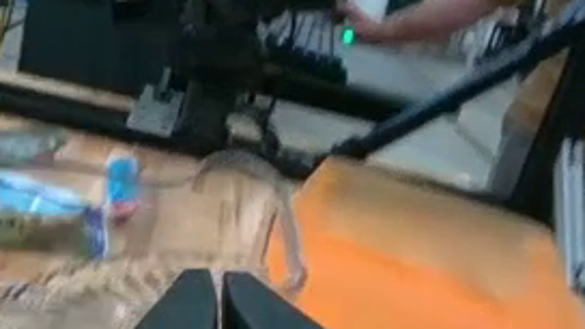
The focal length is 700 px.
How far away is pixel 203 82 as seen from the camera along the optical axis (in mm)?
752

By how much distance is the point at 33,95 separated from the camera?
79.6cm

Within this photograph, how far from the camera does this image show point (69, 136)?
74.6 cm

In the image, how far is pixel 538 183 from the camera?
79.7 cm

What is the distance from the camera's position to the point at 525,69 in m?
0.809

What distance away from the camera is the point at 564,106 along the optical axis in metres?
0.774
